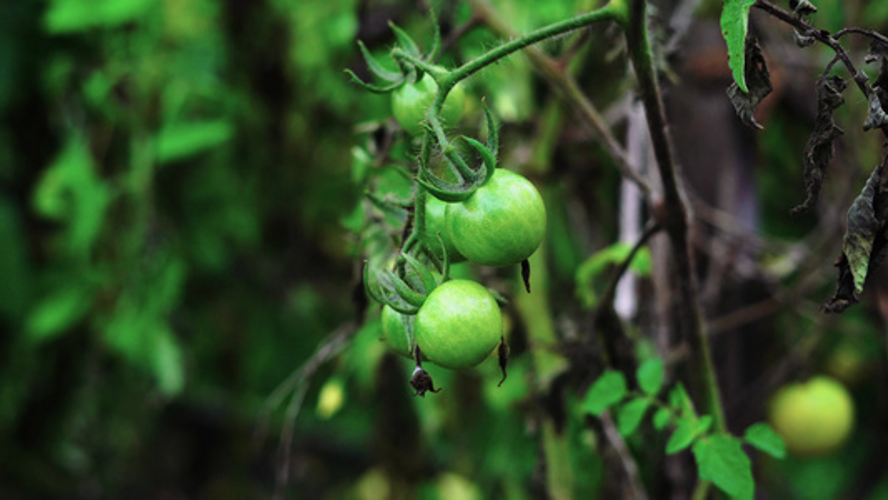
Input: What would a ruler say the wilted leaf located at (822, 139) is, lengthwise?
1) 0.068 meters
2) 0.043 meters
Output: 2
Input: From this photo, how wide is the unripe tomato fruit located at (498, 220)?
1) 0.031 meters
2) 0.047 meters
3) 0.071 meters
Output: 1
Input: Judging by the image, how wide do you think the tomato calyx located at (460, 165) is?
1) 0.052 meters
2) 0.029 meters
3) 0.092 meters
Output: 2
